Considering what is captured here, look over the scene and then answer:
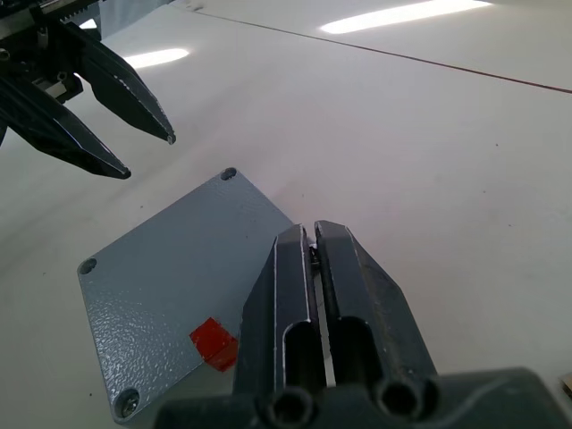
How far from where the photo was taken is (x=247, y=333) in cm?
6.6

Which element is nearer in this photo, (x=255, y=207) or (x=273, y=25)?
(x=255, y=207)

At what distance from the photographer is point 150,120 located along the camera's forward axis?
0.505ft

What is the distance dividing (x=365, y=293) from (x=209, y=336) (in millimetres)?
51

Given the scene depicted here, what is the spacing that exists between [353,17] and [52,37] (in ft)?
0.930

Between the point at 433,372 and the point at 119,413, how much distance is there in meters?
0.080

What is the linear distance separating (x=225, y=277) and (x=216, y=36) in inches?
16.16

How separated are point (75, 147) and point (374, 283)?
0.118 meters

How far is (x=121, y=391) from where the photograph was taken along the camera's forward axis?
0.095 m

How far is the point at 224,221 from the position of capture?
0.128m

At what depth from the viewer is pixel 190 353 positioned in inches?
3.83

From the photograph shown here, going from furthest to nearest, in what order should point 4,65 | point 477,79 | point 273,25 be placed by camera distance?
point 273,25 > point 477,79 > point 4,65

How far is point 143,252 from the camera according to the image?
0.413 ft

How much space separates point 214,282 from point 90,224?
0.194 metres

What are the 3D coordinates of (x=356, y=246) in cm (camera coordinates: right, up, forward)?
(1.5, -0.7, 8.0)

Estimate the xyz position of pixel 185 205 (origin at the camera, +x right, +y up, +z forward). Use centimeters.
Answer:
(-4.0, 0.4, 13.6)

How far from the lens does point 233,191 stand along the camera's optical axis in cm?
13.6

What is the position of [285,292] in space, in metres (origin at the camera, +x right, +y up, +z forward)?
(-0.001, -0.015, 0.069)

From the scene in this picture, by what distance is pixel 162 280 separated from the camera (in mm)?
116

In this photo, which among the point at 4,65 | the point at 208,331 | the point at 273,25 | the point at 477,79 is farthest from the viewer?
the point at 273,25

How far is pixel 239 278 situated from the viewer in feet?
0.360

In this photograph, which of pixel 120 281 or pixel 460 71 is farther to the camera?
pixel 460 71
